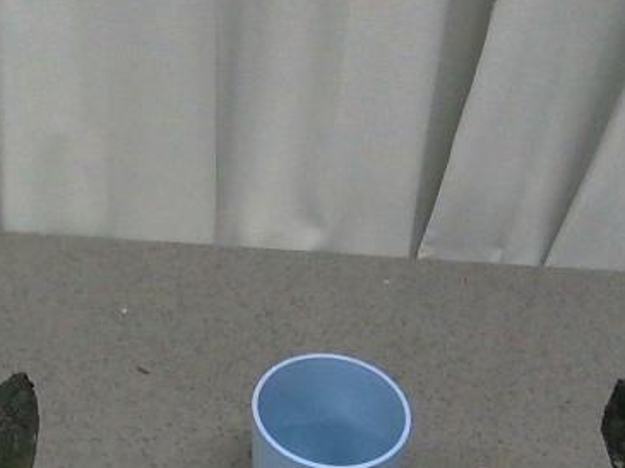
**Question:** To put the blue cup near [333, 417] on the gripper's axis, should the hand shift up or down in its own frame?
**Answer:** down

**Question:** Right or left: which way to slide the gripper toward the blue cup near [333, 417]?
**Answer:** right

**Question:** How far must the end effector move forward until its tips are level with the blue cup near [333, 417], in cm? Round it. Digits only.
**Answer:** 22

